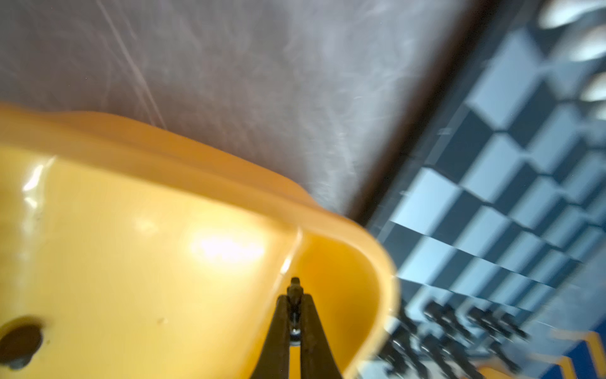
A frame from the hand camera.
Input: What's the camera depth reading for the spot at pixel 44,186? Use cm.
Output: 9.1
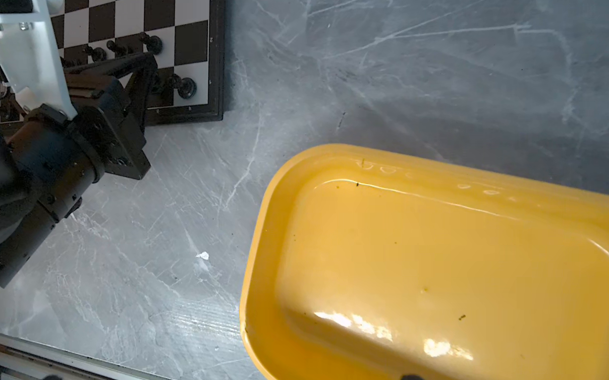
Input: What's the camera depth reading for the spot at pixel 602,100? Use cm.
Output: 27.2
